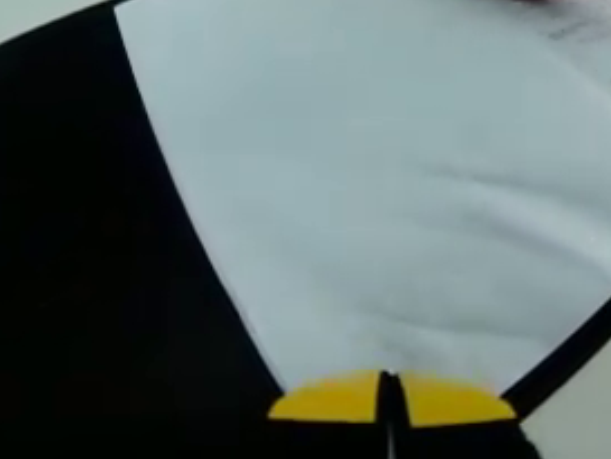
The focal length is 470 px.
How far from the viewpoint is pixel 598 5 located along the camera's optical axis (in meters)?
0.236

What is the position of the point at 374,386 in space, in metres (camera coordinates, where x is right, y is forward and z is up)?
(0.015, 0.104, -0.037)

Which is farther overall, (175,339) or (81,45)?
(81,45)

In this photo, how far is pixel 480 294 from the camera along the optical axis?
0.459 feet

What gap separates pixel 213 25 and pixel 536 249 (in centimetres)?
20.0

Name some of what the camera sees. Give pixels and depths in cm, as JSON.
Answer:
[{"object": "black cover", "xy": [48, 287], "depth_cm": 15.2}]

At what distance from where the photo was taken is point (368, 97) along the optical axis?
0.195 m

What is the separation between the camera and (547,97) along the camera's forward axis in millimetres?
186

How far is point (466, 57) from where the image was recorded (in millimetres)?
206

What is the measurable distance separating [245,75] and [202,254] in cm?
9.6

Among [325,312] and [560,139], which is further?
[560,139]

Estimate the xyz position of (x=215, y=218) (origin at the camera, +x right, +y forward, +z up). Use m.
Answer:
(-0.032, 0.165, 0.003)

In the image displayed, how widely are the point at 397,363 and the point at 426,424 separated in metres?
0.040

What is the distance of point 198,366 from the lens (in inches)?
5.35

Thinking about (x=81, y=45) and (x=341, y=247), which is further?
(x=81, y=45)

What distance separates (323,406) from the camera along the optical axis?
0.326ft

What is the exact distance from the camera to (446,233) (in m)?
0.153

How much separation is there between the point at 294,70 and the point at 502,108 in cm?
9.6
